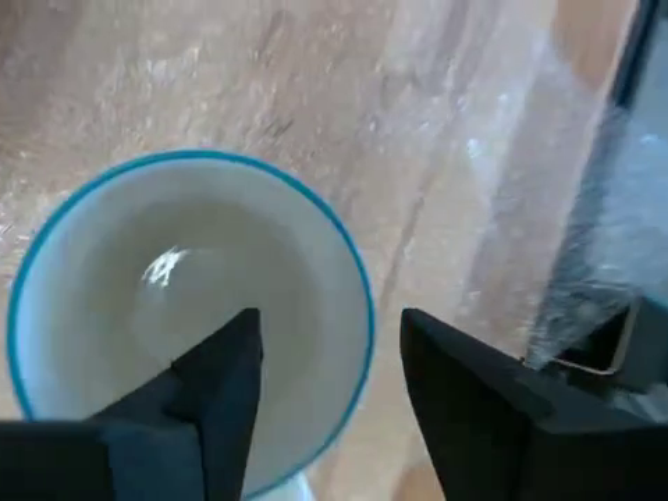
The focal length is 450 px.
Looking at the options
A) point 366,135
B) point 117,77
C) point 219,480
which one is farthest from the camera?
point 366,135

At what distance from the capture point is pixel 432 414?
0.09 meters

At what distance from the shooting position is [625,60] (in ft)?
0.94

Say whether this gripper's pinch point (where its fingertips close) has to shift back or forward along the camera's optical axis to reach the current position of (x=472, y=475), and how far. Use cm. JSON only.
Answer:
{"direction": "back", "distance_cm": 3.6}

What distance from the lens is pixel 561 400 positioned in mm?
67

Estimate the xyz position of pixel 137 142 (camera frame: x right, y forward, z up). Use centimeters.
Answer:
(-8.9, 19.7, 4.9)

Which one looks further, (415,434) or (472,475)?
(415,434)

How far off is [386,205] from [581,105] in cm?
13.9

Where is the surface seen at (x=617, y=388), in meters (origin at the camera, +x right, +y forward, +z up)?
(0.129, 0.217, -0.064)

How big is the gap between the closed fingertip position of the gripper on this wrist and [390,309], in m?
0.13

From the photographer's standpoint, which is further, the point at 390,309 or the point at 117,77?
the point at 390,309

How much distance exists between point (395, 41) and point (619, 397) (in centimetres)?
20.5

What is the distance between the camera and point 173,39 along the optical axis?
0.665 ft

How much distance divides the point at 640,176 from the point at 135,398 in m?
0.32

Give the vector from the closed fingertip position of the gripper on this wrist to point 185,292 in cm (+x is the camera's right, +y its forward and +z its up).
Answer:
(-6.3, 7.6, 0.2)

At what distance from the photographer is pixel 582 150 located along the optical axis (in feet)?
0.90

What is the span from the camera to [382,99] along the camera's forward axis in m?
0.24

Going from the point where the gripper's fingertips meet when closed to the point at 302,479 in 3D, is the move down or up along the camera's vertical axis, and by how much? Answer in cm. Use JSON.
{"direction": "down", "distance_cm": 9.2}

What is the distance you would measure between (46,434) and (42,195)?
0.619ft

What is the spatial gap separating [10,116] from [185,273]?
0.10 metres

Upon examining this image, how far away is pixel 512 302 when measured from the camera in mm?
259

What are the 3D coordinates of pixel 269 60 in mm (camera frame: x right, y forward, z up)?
(-32, 217, 92)

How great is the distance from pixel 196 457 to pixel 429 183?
21.0 cm

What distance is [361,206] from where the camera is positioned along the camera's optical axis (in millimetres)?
231

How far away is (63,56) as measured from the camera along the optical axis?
188 millimetres

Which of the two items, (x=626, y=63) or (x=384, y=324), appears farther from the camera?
(x=626, y=63)

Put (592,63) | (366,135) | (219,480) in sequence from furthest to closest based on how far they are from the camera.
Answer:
(592,63), (366,135), (219,480)
